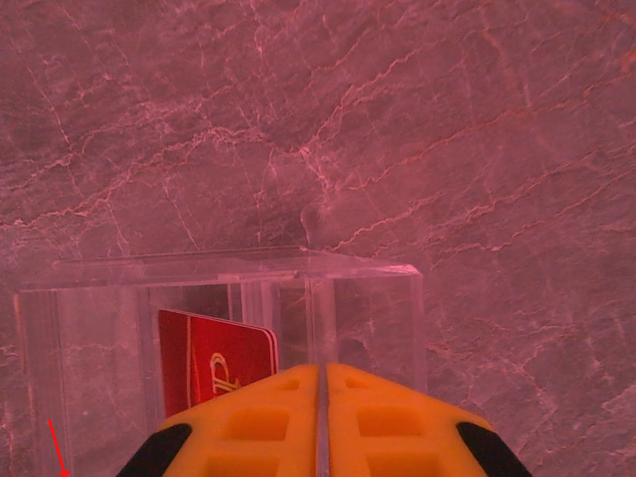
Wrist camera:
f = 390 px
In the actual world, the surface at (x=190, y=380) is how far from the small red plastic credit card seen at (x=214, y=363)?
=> 1.4 centimeters
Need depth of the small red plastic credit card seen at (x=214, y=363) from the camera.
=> 12.9 centimeters
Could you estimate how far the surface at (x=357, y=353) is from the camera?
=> 15.4 centimeters
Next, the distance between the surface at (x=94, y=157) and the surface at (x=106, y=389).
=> 8.6 centimeters
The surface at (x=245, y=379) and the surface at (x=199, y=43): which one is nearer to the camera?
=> The surface at (x=245, y=379)
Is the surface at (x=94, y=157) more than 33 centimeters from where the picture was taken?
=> No
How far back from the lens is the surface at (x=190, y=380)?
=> 13.5 centimeters
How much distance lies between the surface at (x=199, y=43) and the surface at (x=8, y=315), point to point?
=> 12.2 centimeters
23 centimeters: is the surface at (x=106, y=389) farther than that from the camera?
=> No
